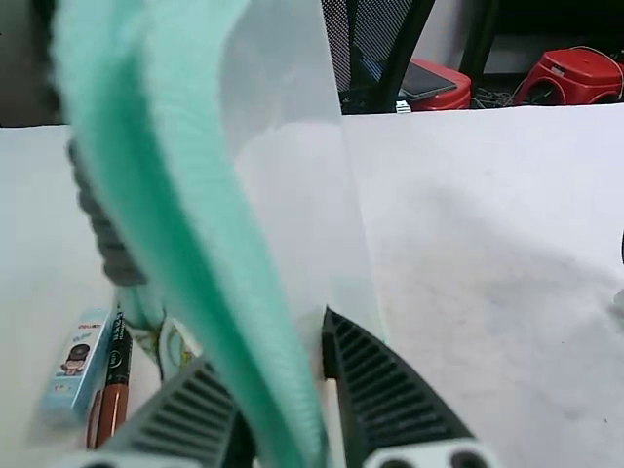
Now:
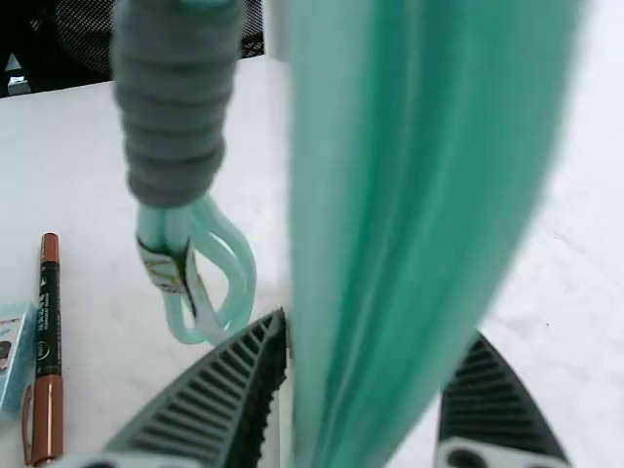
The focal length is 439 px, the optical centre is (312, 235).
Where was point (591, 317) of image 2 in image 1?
out of view
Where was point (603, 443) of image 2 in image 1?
out of view
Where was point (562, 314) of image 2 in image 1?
out of view
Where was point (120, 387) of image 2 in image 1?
hidden
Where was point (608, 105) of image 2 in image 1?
out of view
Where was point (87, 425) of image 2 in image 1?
hidden
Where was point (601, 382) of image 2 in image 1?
out of view
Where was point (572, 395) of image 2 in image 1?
out of view
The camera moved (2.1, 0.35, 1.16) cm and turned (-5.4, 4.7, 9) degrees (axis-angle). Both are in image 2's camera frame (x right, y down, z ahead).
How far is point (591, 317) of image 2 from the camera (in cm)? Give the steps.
Same point in image 1: out of view, so can't triangulate
Depth by eye ~ 24.9 cm
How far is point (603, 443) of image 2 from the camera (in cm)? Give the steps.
Same point in image 1: out of view, so can't triangulate
Depth by eye ~ 20.1 cm
